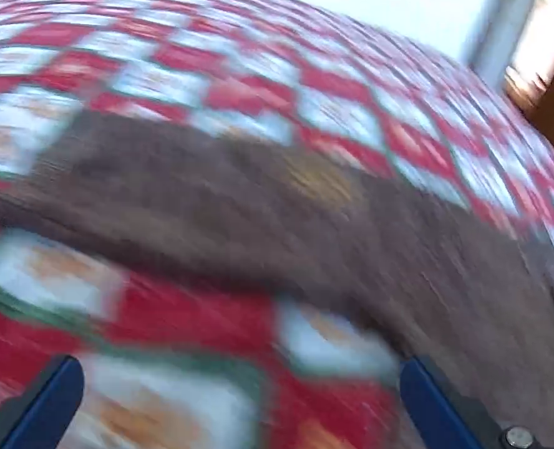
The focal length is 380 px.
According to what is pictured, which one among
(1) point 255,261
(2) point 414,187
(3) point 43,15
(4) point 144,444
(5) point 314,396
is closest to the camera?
(4) point 144,444

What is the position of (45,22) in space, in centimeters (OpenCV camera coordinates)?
(-35.7, -33.4, 46.7)

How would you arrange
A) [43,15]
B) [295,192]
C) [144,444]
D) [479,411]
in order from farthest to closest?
[43,15] > [295,192] > [144,444] > [479,411]

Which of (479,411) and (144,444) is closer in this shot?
(479,411)

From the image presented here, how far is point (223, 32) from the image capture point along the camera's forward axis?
0.57m

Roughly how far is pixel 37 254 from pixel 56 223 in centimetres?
2.1

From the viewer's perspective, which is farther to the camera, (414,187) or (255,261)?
(414,187)

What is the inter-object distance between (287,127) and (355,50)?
480mm

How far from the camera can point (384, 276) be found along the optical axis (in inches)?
8.78

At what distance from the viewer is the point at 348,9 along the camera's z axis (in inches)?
77.55

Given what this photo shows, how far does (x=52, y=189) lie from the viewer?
209mm

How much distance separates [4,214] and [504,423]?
31.3 cm

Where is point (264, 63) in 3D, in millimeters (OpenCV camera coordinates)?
(-13, -211, 472)

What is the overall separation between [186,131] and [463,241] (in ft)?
0.78

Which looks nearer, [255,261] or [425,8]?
[255,261]

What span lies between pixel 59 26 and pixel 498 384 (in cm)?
66.7

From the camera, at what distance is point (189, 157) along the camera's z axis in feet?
0.88

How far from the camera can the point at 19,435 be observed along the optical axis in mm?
58

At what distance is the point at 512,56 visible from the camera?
11.195 feet

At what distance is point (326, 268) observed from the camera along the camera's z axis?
0.686ft

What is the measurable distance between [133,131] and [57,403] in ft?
0.77

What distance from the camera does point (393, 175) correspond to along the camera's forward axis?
32.7 centimetres

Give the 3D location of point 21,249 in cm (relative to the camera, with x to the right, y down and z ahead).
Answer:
(-13.7, 1.2, 17.2)
